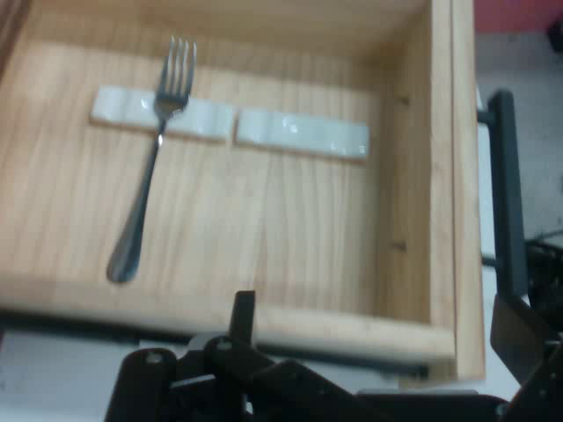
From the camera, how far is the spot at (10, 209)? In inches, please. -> Approximately 16.4in
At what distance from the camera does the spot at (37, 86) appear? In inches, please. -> Approximately 18.3in
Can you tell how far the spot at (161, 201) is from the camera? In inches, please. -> Approximately 17.0in
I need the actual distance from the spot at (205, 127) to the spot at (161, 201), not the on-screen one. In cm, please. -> Approximately 7.6cm
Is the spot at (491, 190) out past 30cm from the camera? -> Yes
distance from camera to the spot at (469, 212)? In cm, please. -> Approximately 34.9cm
